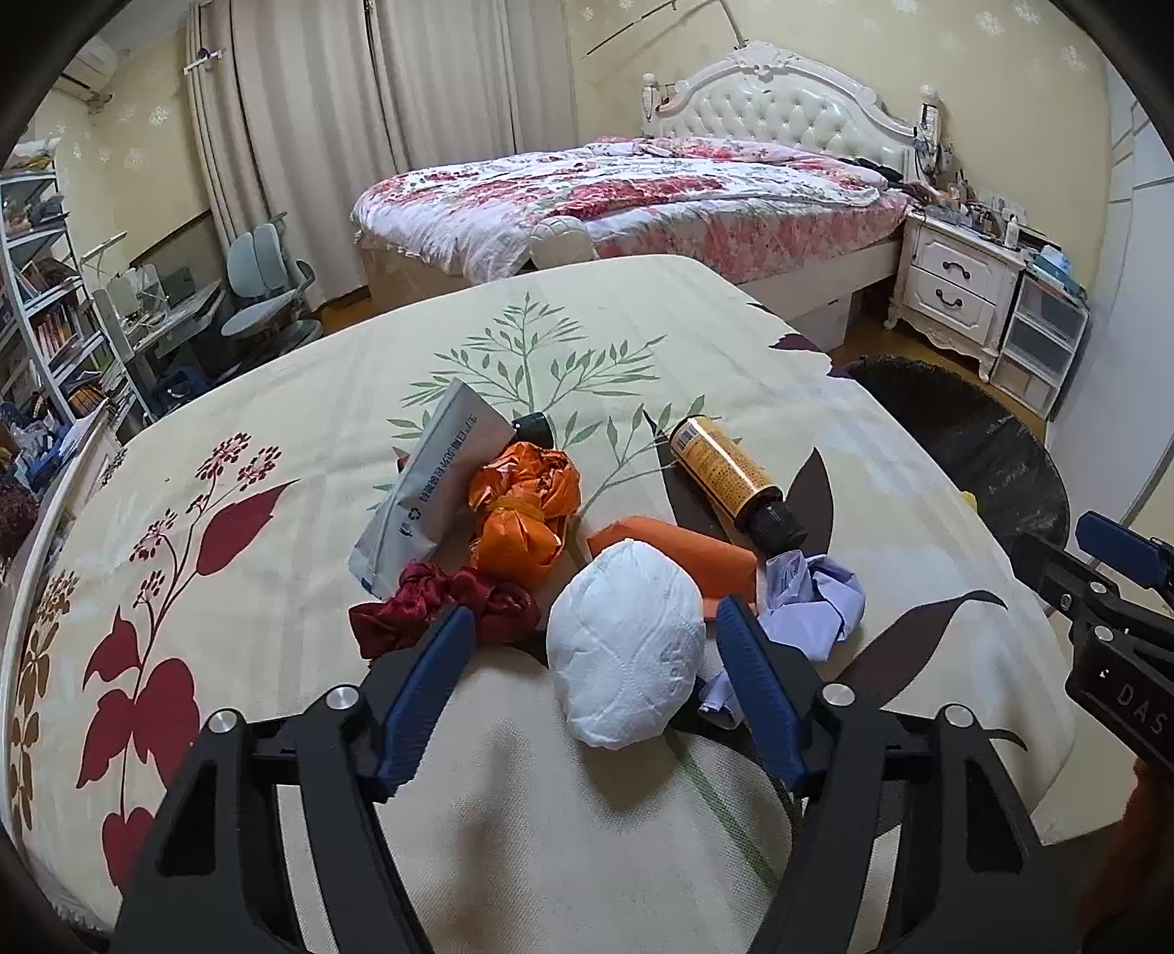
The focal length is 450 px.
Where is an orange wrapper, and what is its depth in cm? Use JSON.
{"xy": [523, 498], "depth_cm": 15.1}
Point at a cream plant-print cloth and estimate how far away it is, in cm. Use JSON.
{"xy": [499, 866], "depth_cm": 9.7}
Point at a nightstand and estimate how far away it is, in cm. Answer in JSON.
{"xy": [947, 273], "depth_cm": 119.0}
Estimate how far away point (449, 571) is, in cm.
18.0
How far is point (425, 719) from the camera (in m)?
0.080
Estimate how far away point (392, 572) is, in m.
0.163
